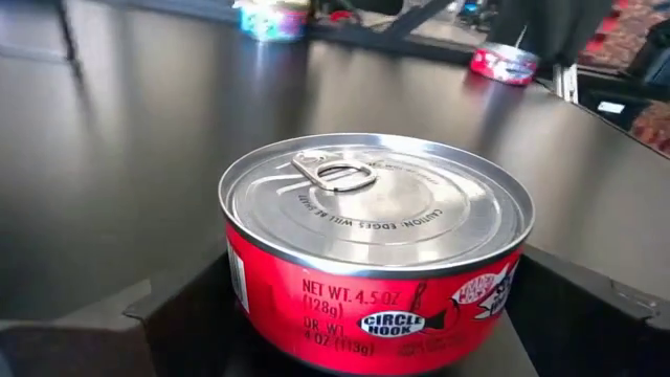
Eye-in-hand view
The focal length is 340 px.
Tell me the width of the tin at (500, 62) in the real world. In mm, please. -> 44 mm
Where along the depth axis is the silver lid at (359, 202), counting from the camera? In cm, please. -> 9.0 cm
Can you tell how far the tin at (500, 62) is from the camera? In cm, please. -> 43.7 cm
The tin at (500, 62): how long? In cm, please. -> 8.1 cm
